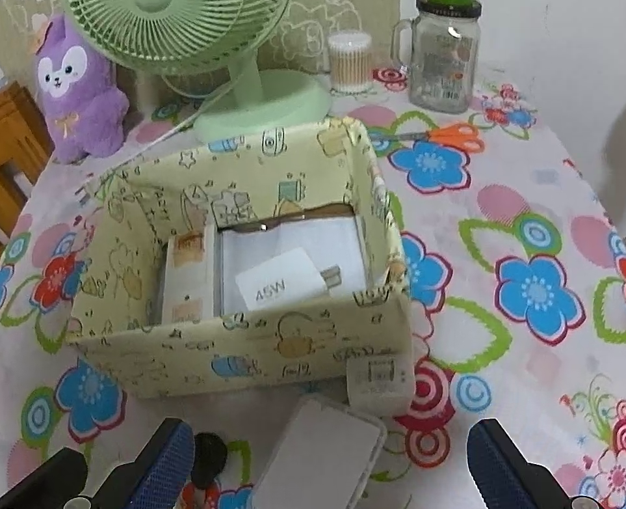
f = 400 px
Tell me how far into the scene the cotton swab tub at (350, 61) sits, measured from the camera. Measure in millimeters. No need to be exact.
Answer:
469
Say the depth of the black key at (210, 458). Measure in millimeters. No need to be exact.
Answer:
241
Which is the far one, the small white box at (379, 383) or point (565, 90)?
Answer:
point (565, 90)
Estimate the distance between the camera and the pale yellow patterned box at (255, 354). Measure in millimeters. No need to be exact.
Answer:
217
